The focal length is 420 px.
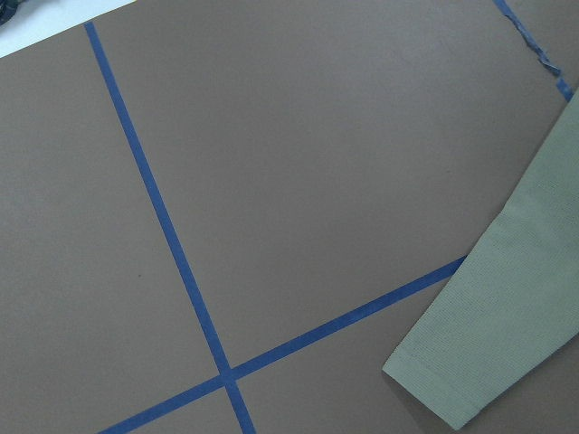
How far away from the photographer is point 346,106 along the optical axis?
414 millimetres

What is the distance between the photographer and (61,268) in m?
0.39

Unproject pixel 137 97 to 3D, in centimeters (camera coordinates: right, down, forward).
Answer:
(-15.4, -12.4, 42.7)

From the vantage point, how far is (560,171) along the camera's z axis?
0.38 meters

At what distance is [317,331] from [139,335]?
0.15 meters

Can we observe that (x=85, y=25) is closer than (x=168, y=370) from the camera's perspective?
No

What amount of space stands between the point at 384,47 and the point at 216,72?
173 millimetres

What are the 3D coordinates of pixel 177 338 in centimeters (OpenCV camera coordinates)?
(-9.7, 10.3, 36.4)

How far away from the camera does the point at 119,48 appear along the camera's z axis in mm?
443

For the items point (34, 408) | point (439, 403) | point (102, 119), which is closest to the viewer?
point (439, 403)

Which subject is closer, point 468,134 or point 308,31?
point 468,134

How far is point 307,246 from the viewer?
0.38 metres

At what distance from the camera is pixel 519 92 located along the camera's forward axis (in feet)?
1.34

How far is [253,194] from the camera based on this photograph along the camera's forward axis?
0.40 meters

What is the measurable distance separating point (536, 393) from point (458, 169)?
20.0 cm

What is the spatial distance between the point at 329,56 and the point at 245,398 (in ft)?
1.09

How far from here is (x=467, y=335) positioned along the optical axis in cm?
35.0

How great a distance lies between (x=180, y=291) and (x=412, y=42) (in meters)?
0.34

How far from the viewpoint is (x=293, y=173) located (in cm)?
39.8

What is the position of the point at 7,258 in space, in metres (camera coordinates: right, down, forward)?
(-0.262, 0.036, 0.390)

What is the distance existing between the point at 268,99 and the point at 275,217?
123 mm

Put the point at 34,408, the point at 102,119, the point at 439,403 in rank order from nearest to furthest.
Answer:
the point at 439,403
the point at 34,408
the point at 102,119

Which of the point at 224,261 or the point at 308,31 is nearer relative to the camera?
the point at 224,261
